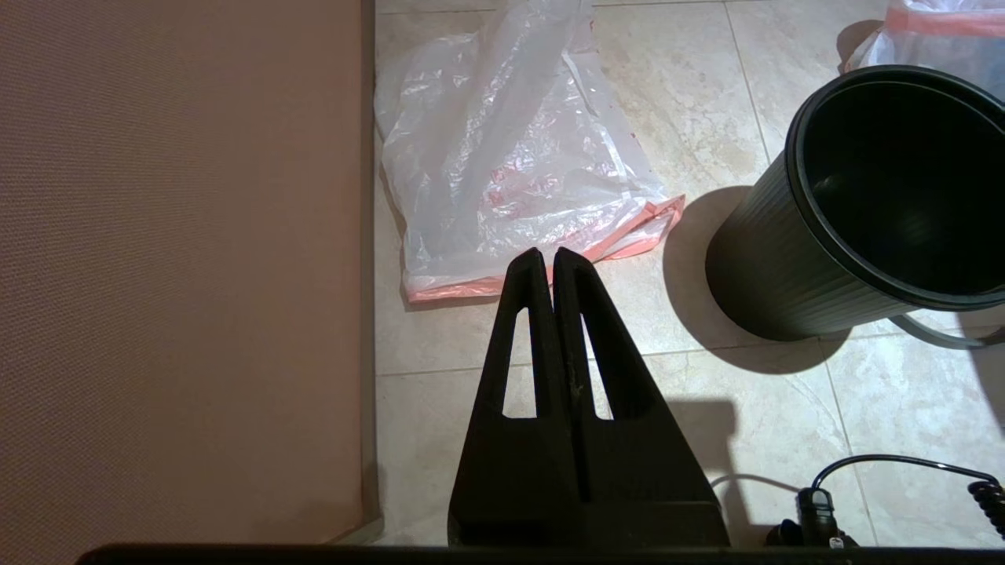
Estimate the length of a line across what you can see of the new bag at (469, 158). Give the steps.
Real size ≈ 37.9 cm
Opposite edges: (386, 184), (623, 112)
Size in pixels = √((623 - 386)² + (184 - 112)²) = 248 px
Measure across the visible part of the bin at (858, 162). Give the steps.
Real size ≈ 26.1 cm
Opposite edges: (853, 325), (862, 68)
Size in pixels = √((862 - 853)² + (325 - 68)²) = 257 px
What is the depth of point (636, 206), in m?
0.749
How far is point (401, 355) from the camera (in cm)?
67.8
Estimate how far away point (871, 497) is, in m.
0.638
